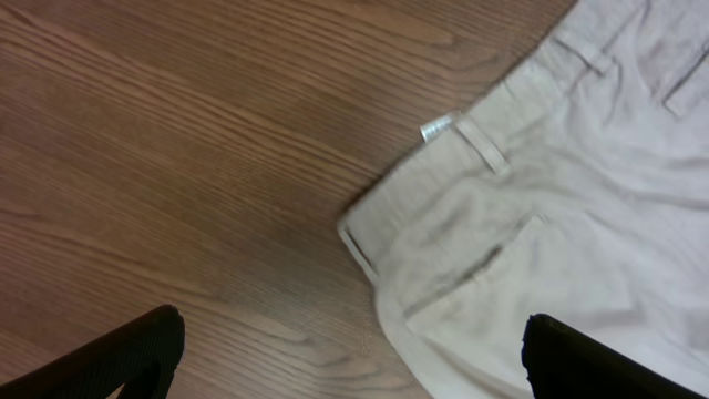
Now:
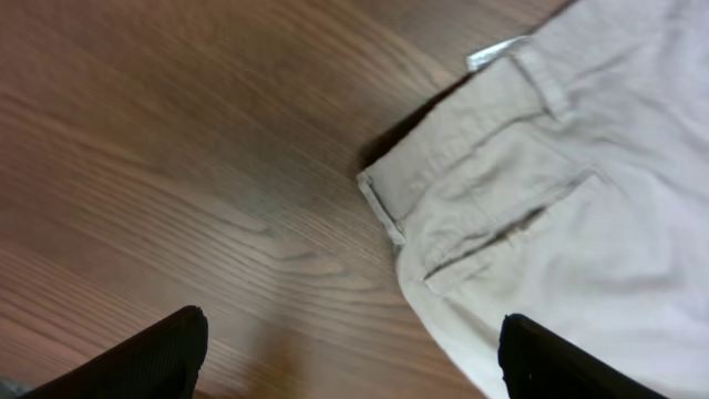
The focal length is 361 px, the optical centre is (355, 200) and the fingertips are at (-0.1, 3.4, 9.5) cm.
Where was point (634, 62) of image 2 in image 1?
[547, 126]
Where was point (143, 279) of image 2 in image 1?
[203, 396]
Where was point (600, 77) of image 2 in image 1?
[525, 138]
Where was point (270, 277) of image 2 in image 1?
[313, 384]
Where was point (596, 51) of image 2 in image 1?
[518, 120]
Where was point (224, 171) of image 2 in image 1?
[270, 293]
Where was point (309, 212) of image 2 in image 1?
[341, 320]
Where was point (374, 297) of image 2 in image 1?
[408, 394]
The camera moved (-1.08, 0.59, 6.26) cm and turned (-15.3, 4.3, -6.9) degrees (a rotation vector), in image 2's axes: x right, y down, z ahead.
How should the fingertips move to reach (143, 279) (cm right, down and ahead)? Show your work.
In image 1: (203, 396)
Lens distortion: small
Without the rotation = (203, 396) rotated by (15.3, -4.3, 6.9) degrees = (170, 270)
Parallax in x = 170 − 143 = 27 px
Pixels from centre = 170 − 355 = -185 px
Depth = (focal length × move right − pixels from centre × move ahead) / parallax = (361 × (-1.08) − (-185) × 6.26) / 27 = (-389.88 − (-1158.1)) / 27 = 768.22 / 27 = 28.5 cm
Right of the camera ≈ -16.9 cm
Down from the camera ≈ 6.3 cm
From the fingertips = (right, down, depth) − fingertips = (-16.9, 6.3, 28.5) − (-0.1, 3.4, 9.5) = (-16.8, 2.9, 19.0) cm
Is that point where the fingertips would close? no
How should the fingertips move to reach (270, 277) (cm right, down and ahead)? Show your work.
In image 1: (313, 384)
Lens distortion: small
Without the rotation = (313, 384) rotated by (15.3, -4.3, 6.9) degrees = (275, 269)
Parallax in y = 269 − 277 = -8 px, too small to triangulate
Estimated depth ≈ 28.6 cm
Right of the camera = (x − centre x) × depth / focal length = (270 − 355) × 28.6 / 361 = -6.7 cm
Down from the camera = (y − centre y) × depth / focal length = (277 − 200) × 28.6 / 361 = 6.1 cm
From the fingertips = (right, down, depth) − fingertips = (-6.7, 6.1, 28.6) − (-0.1, 3.4, 9.5) = (-6.6, 2.7, 19.1) cm
Is that point where the fingertips would close? no
